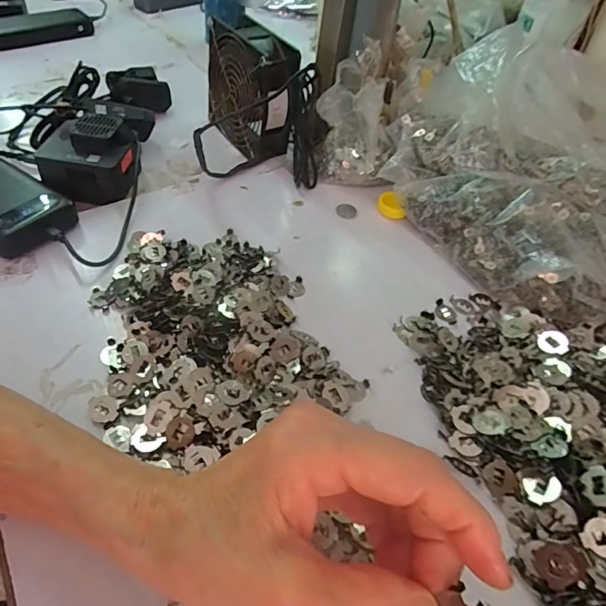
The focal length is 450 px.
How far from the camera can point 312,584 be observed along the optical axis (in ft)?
0.49

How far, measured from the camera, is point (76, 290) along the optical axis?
33.2 centimetres

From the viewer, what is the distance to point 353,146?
453mm

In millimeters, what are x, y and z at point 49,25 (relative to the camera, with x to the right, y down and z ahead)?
(-396, -434, 642)

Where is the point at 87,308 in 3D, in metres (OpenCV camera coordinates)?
(-0.162, 0.003, 0.322)

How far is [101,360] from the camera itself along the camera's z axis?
29.2cm

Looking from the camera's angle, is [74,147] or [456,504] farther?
[74,147]

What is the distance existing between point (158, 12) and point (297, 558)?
3.108 ft

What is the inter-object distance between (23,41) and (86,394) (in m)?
0.66

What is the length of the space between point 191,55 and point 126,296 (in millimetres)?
551

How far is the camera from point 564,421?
0.29 meters

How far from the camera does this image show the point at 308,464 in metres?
0.15

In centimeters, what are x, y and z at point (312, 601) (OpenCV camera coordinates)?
(0.2, 9.2, 14.7)

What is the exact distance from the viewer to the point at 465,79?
1.439 feet

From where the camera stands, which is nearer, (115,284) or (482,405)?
(482,405)

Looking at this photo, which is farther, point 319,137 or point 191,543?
point 319,137

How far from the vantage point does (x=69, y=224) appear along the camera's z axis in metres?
0.37

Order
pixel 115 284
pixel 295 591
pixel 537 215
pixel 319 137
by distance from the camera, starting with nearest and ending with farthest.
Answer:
pixel 295 591
pixel 115 284
pixel 537 215
pixel 319 137

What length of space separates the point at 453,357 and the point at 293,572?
8.54 inches

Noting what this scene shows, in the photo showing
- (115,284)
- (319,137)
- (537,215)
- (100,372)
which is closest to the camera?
(100,372)

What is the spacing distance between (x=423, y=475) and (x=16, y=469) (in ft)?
0.56

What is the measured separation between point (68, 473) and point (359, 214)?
33.8 cm

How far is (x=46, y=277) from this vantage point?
1.105 ft
